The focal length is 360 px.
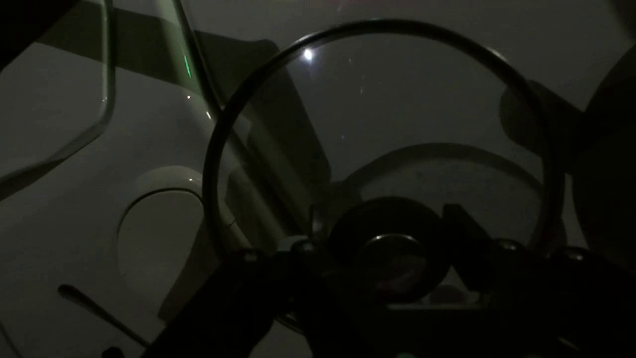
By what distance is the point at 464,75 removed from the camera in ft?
0.773

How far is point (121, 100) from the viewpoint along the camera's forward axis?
290 mm

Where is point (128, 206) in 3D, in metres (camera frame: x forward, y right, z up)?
(0.305, -0.160, -0.021)

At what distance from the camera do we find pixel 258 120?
272 millimetres

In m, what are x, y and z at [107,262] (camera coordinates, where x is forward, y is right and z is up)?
(0.339, -0.198, -0.076)

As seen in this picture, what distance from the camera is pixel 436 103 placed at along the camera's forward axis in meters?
0.245

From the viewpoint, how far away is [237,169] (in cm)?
28.4

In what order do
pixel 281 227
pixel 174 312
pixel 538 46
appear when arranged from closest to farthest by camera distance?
pixel 538 46 → pixel 281 227 → pixel 174 312

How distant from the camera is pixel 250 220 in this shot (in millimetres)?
295

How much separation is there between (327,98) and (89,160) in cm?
21.2

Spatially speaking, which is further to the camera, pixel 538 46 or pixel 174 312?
pixel 174 312

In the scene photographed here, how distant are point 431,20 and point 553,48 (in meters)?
0.076

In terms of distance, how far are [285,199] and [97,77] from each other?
17.6 cm

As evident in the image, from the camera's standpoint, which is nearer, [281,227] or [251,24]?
[251,24]

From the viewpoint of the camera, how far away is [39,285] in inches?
14.44

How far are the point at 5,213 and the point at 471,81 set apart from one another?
42.1cm

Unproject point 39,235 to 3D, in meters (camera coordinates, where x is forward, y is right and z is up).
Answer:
(0.346, -0.265, -0.052)

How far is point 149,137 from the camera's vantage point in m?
0.293

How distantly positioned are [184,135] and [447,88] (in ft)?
0.648

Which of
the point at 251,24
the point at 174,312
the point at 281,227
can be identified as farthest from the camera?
the point at 174,312

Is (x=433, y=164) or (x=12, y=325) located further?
(x=12, y=325)

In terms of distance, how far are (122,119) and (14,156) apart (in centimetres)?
11.9

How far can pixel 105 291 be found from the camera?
352mm
